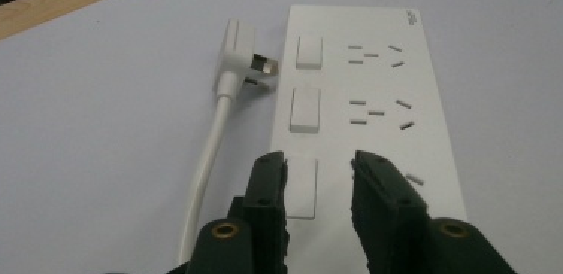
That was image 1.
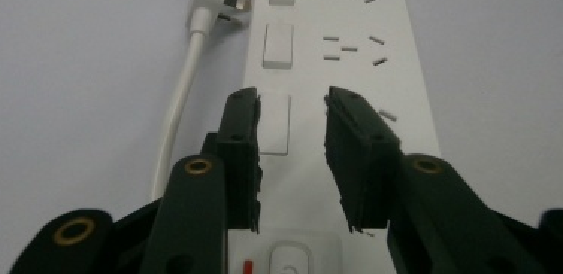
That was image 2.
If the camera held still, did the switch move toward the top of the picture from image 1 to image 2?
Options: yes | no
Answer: yes
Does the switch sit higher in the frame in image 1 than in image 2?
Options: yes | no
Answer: no
